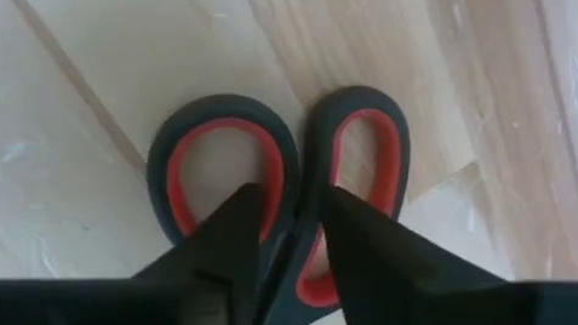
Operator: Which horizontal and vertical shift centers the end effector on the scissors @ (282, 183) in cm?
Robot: left: 0.4, then up: 0.8
